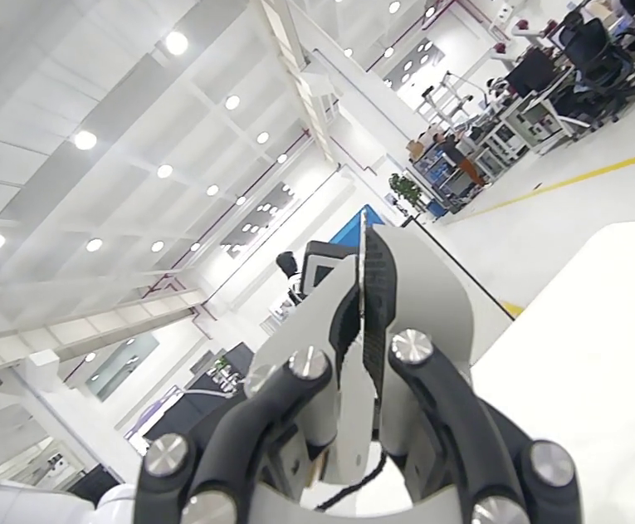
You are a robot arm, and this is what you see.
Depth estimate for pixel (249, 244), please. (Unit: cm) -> ~710.8 cm
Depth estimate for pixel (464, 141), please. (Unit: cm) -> ~577.3 cm
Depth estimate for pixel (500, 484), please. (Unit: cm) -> ~6.9 cm
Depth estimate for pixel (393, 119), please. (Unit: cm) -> ~572.2 cm
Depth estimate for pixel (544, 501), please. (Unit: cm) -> ~7.0 cm
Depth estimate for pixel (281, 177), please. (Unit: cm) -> ~702.4 cm
